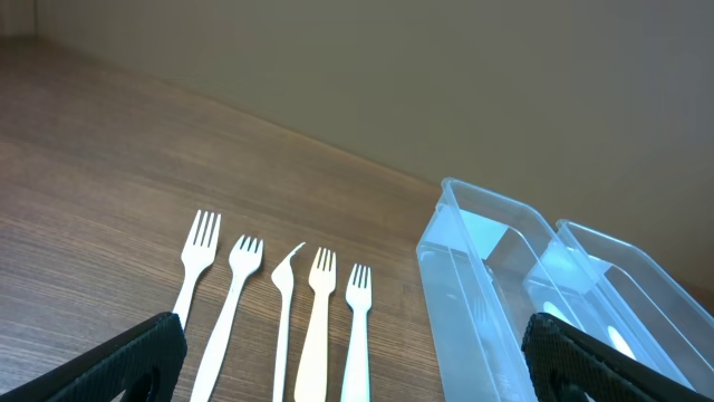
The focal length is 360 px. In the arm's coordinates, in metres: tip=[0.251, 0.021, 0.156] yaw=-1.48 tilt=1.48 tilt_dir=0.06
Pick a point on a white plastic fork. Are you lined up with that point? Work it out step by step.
White plastic fork: pixel (199, 249)
Spot straight below the gripper: below the picture
Gap right in the picture ~ -0.088 m
Gap up in the picture ~ 0.189 m
Picture right, in the arm's axes = (cos(yaw), sin(yaw)) = (cos(-1.48), sin(-1.48)) = (0.091, -0.996)
Picture up, in the arm's axes = (-sin(yaw), cos(yaw)) = (0.996, 0.091)
Move = gap right * picture right + gap up * picture up = -0.088 * (0.091, -0.996) + 0.189 * (0.996, 0.091) = (0.180, 0.105) m
Goal = tip + move = (0.251, 0.021) + (0.180, 0.105) = (0.431, 0.126) m
Length of the move = sqrt(0.180**2 + 0.105**2) = 0.208 m
Lined up (within 0.02 m)? 0.208 >= 0.02, so no
